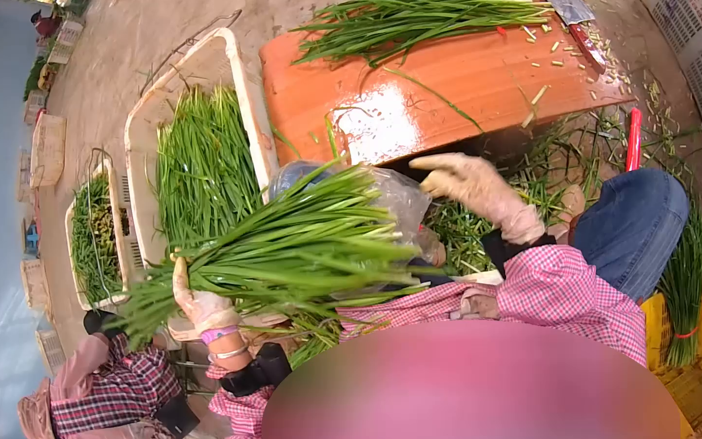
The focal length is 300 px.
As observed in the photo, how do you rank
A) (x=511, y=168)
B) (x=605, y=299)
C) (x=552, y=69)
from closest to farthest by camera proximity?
(x=605, y=299)
(x=552, y=69)
(x=511, y=168)

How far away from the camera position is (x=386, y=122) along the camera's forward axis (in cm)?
52.4

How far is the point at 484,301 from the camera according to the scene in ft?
1.284

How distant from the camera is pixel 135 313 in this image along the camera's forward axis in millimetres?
348

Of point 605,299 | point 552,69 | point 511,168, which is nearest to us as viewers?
point 605,299

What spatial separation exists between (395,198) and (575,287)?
12.44 inches

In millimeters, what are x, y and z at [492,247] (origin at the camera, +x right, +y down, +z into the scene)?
(189, 36, 373)

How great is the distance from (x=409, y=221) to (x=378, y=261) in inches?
4.46

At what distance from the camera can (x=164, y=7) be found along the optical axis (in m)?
1.190

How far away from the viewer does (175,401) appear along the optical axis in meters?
0.763

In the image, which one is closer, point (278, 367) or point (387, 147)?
point (278, 367)

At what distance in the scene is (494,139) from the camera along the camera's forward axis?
25.90 inches

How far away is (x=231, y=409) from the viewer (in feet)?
0.956

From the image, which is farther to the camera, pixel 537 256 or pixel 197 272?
pixel 197 272

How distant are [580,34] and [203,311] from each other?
0.799m

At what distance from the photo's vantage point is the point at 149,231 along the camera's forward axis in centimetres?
70.2

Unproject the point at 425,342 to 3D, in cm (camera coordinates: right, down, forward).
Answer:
(8.7, 14.3, 32.5)

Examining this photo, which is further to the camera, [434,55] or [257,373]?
[434,55]

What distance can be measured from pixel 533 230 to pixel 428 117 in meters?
0.280

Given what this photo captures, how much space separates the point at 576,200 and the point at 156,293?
904 millimetres

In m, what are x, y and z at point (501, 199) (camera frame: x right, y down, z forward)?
(0.182, -0.026, 0.335)

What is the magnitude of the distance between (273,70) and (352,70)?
194 millimetres

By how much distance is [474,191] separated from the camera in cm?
34.5
